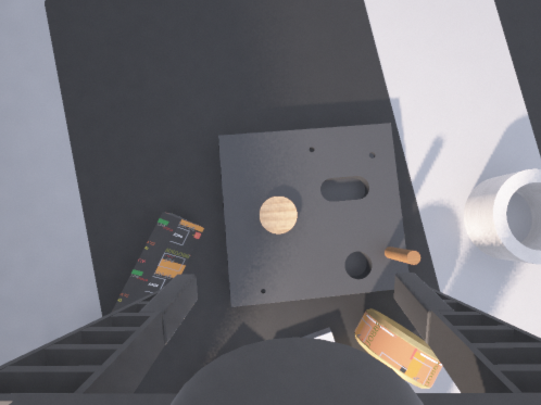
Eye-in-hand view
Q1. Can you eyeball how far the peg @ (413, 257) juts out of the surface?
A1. around 56 millimetres

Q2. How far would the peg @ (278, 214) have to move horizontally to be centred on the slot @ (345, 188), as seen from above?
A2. around 83 millimetres

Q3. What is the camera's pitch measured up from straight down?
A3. around 6°

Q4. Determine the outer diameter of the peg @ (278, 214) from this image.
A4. around 42 millimetres

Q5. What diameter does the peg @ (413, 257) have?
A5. around 13 millimetres

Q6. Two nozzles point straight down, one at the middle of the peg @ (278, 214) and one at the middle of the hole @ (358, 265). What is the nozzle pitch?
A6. around 108 millimetres

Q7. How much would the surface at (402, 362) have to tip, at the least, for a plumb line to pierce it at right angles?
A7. around 16°

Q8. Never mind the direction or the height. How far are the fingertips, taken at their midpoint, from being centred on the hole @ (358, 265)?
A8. around 84 millimetres

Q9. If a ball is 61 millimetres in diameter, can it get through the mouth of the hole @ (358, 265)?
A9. no

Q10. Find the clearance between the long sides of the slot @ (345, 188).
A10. around 28 millimetres

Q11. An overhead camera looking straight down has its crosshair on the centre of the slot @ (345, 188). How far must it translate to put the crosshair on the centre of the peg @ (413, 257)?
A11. around 90 millimetres

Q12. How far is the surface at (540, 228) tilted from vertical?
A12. around 0°

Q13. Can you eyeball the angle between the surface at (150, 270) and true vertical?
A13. around 57°

